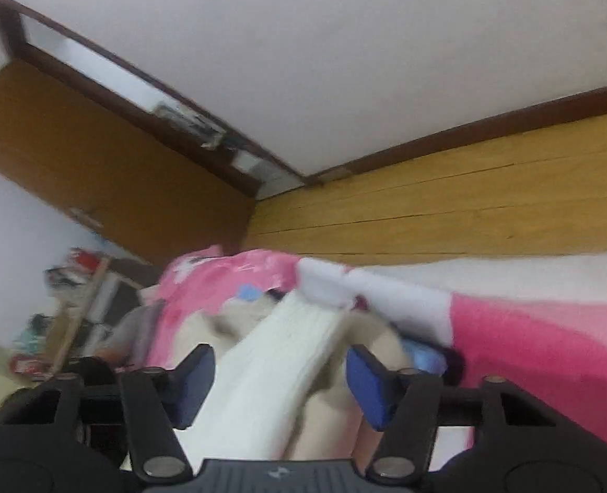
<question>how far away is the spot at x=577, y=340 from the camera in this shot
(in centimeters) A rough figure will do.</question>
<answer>That's 14cm.</answer>
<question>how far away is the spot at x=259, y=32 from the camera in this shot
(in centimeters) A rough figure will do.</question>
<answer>That's 107cm.</answer>
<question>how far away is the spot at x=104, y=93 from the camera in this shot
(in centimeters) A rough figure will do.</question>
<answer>That's 216cm.</answer>
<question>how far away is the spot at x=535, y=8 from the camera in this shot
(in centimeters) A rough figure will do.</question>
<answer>That's 60cm.</answer>
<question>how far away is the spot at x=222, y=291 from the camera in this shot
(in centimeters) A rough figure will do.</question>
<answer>That's 64cm.</answer>
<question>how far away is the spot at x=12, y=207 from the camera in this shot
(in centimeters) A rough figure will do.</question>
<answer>That's 190cm.</answer>
